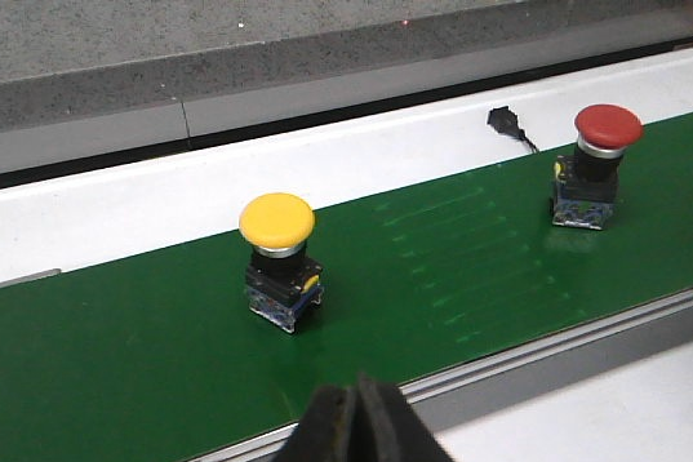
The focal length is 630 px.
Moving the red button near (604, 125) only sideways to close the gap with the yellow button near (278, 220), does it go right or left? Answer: Left
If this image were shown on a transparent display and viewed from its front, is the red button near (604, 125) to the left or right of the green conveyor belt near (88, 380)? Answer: Right
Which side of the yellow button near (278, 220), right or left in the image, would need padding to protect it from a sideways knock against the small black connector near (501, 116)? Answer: Right
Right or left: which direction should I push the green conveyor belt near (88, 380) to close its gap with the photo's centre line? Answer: Right
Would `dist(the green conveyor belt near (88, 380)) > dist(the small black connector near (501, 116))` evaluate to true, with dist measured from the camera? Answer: No
